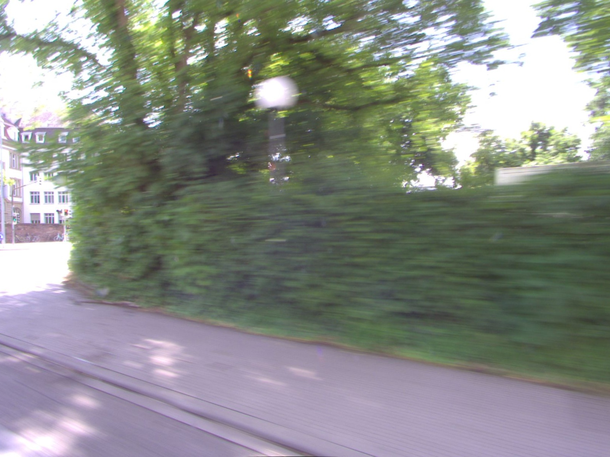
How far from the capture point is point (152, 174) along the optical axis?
318 inches

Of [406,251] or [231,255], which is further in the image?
[231,255]

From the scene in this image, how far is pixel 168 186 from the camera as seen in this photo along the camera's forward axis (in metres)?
7.86

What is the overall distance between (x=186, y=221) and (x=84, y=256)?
16.2 feet

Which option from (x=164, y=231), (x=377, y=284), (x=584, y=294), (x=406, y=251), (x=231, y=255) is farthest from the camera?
(x=164, y=231)

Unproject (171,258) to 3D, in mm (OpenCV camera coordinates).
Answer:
(-2369, 515, 6540)

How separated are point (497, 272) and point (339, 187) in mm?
2133

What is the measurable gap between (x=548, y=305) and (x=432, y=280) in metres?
1.18

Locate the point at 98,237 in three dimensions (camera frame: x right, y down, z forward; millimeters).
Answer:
(-4767, 201, 8461)

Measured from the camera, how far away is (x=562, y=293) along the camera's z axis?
3.59 m

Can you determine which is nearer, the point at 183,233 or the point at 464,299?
the point at 464,299

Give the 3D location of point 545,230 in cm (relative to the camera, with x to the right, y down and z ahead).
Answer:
(244, 3, 390)

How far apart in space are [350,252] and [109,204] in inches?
231

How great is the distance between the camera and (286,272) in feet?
17.7

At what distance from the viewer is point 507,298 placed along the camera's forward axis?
4184 mm

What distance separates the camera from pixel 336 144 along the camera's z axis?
514cm

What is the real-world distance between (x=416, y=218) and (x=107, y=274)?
7035mm

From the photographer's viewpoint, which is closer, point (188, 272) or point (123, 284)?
point (188, 272)

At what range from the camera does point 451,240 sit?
14.3 ft

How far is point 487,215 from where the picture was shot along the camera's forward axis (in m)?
4.04

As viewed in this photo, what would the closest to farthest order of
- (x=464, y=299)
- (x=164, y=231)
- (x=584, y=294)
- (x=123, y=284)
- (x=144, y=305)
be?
1. (x=584, y=294)
2. (x=464, y=299)
3. (x=164, y=231)
4. (x=144, y=305)
5. (x=123, y=284)

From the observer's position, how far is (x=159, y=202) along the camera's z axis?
24.2ft

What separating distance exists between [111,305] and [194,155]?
3295 mm
